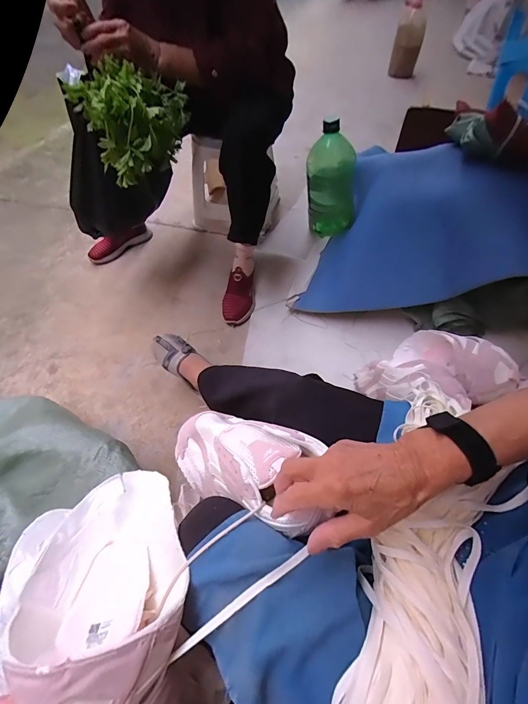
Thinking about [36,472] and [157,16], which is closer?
[36,472]

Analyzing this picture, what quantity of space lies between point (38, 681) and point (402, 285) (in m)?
1.44

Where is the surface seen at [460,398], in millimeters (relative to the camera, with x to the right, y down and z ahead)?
(387, 91, 659)

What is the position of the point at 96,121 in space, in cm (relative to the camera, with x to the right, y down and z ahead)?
(-32.9, -45.3, 65.8)

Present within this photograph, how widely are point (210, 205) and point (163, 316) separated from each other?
1.535 ft

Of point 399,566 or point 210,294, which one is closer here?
point 399,566

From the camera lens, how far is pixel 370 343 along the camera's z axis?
0.95 m

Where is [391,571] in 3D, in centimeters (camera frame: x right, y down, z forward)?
(12.2, 20.9, 32.0)

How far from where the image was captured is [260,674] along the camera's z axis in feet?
0.91

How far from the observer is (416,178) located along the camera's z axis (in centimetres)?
100.1

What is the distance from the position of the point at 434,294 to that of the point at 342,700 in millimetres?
1346

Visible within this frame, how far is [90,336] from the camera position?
3.225ft

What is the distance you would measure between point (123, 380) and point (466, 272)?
1216 mm

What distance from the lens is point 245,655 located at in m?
0.29

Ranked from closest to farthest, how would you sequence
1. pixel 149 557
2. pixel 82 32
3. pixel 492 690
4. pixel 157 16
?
pixel 492 690, pixel 149 557, pixel 82 32, pixel 157 16

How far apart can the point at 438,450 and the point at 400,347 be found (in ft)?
2.32

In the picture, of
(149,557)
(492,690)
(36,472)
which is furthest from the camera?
(36,472)

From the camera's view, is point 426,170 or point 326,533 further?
point 426,170

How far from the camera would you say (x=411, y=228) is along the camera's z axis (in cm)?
114.0

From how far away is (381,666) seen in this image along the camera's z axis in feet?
0.92

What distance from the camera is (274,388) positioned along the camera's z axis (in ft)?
1.63

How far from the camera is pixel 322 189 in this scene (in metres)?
1.14

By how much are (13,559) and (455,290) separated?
1470mm
